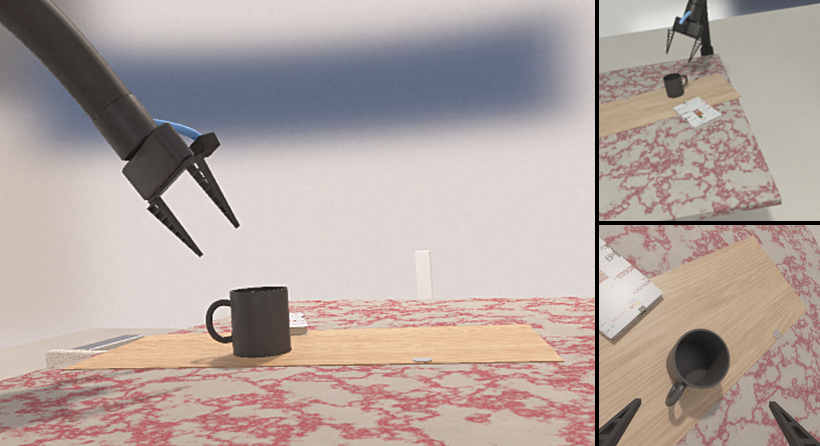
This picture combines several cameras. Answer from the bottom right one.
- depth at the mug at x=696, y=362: 30.0cm
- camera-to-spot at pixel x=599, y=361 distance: 24.6cm
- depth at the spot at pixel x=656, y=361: 27.7cm
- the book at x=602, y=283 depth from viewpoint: 26.5cm
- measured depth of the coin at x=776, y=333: 39.7cm
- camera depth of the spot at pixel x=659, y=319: 29.9cm
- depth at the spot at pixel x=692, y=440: 26.7cm
